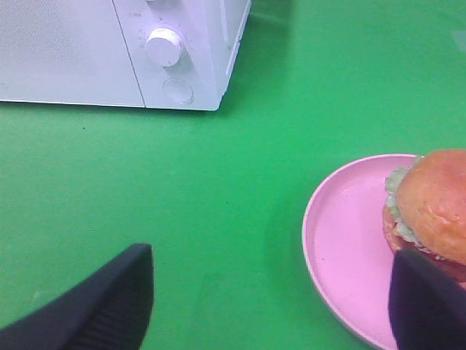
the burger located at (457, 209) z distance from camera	28.6 cm
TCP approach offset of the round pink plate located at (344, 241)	25.3 cm
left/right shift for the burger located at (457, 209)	right: 12.3 cm
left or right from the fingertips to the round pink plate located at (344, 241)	right
